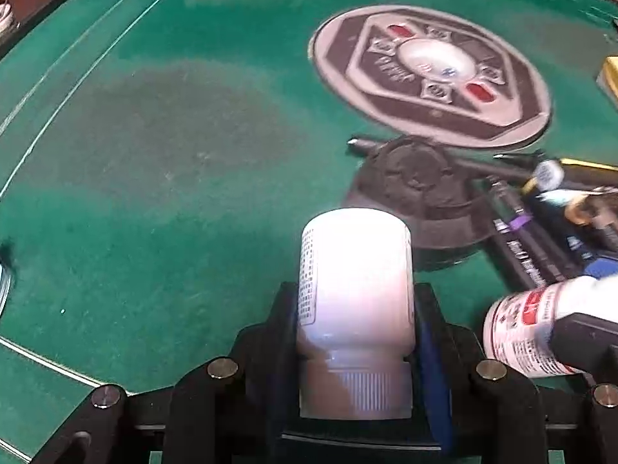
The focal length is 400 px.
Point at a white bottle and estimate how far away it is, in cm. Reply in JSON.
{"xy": [357, 336], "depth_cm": 9.2}
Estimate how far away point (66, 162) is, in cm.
18.6
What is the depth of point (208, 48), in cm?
26.9
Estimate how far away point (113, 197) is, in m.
0.177
